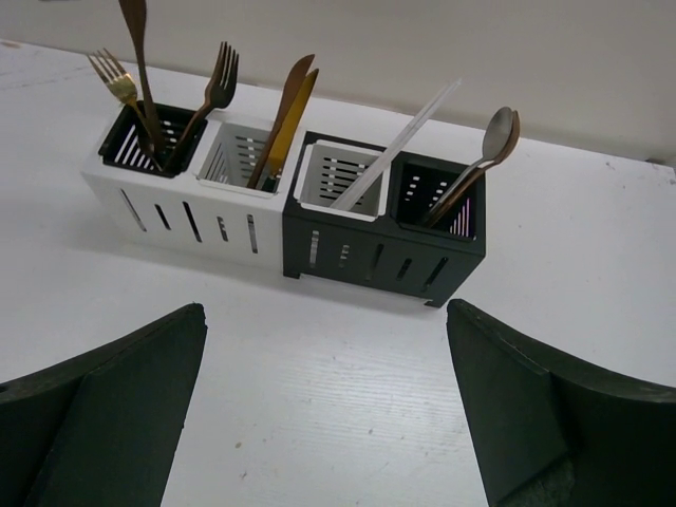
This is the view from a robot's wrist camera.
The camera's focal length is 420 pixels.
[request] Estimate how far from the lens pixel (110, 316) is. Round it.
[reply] Pixel (110, 316) sits about 0.44 meters away.
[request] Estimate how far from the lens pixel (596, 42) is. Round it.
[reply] Pixel (596, 42) sits about 0.52 meters away.
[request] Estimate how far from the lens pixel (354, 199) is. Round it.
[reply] Pixel (354, 199) sits about 0.42 meters away.
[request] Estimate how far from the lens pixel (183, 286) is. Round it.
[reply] Pixel (183, 286) sits about 0.47 meters away.
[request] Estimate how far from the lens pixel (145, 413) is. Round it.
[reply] Pixel (145, 413) sits about 0.10 meters away.
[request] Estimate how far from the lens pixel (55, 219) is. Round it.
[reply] Pixel (55, 219) sits about 0.49 meters away.
